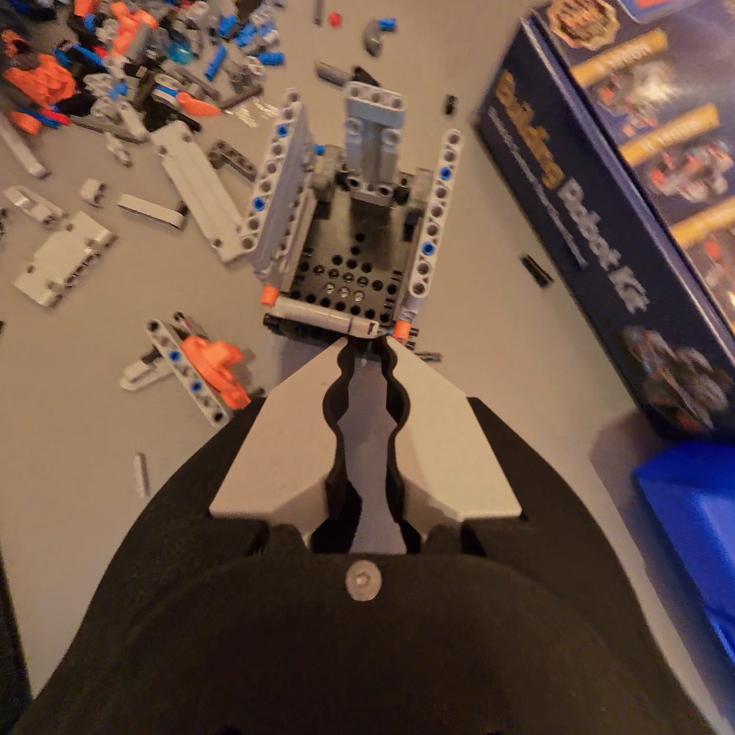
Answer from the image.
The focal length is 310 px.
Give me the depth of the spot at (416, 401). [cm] I'd estimate 9.3cm.
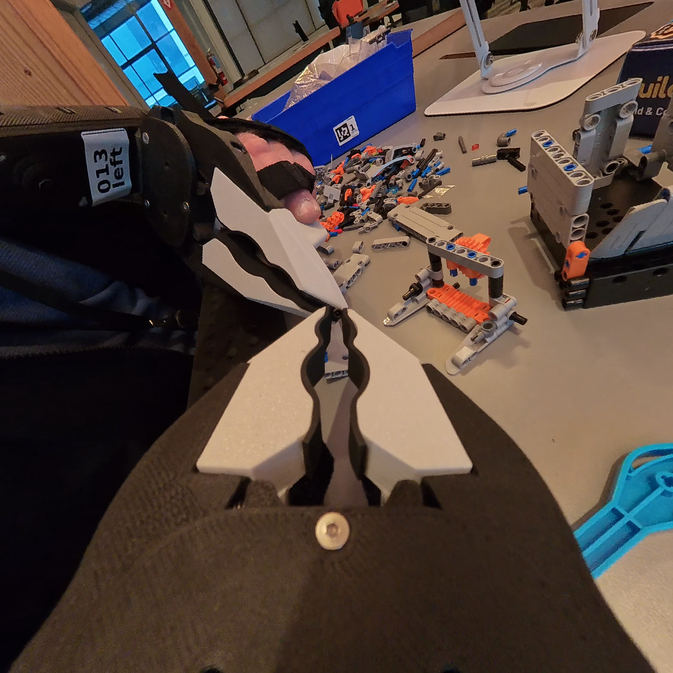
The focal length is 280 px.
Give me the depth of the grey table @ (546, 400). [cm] I'd estimate 15.0cm.
